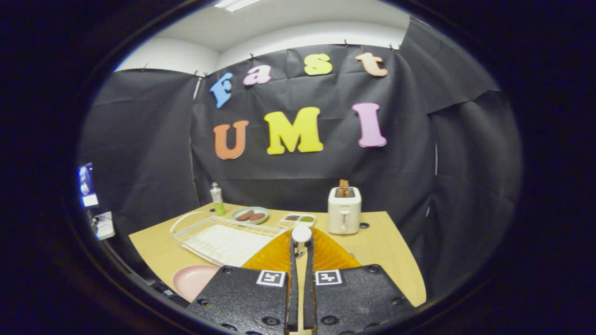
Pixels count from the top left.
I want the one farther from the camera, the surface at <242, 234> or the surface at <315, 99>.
surface at <315, 99>
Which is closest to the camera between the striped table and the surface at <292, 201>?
No striped table in view.
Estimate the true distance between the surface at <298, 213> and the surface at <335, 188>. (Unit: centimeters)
27.1
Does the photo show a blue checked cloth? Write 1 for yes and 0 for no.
0
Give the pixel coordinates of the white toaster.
<344, 210>
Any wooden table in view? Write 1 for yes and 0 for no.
1
